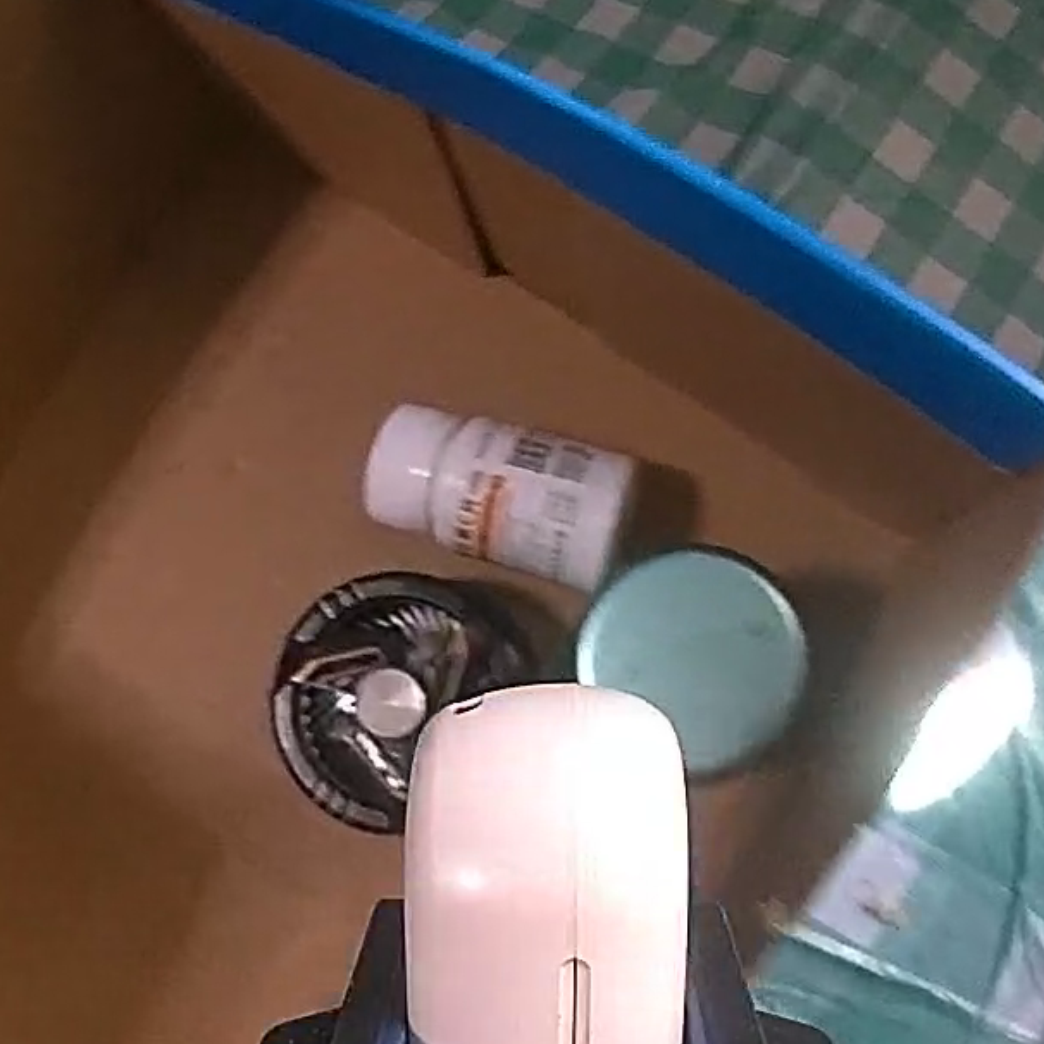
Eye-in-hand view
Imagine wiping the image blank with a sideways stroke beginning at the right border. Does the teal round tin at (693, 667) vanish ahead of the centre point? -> yes
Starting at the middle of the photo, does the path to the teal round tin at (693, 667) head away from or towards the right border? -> towards
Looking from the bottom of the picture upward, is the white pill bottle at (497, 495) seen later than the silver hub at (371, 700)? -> yes
